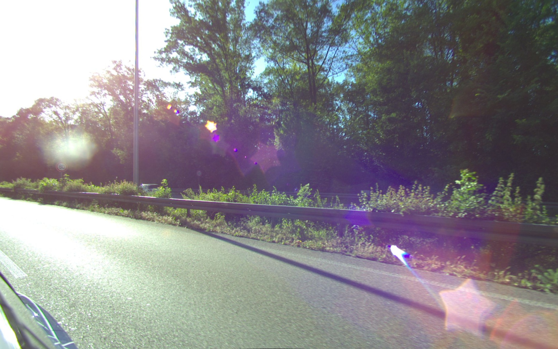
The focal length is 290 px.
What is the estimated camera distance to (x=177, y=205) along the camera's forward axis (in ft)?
33.6

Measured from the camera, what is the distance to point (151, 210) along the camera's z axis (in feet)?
43.8

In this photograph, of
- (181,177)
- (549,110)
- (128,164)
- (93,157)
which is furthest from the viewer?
(93,157)

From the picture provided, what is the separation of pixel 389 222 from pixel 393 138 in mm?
18782

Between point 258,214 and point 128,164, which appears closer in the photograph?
point 258,214

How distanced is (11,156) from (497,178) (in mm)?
104247

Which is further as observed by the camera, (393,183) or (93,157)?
(93,157)

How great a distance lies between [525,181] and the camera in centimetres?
1720

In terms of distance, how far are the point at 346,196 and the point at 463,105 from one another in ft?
31.3

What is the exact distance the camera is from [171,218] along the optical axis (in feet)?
33.8

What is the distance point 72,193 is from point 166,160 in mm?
24499

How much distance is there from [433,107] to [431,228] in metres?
18.7

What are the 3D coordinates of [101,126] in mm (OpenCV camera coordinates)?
(-41315, -10905, 69375)

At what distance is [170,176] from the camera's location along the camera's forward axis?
40.8 m

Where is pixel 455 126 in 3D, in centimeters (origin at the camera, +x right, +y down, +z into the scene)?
(1165, -292, 1869)

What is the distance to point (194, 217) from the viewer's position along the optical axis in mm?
10217

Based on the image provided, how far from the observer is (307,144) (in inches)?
1023

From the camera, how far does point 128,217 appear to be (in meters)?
11.2

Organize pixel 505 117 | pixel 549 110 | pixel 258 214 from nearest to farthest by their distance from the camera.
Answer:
pixel 258 214 → pixel 549 110 → pixel 505 117

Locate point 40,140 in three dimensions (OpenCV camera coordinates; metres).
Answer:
(-61.29, -8.49, 75.83)

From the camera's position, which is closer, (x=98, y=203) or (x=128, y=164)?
(x=98, y=203)

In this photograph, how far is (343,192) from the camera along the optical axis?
84.3ft

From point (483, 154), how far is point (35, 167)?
288ft
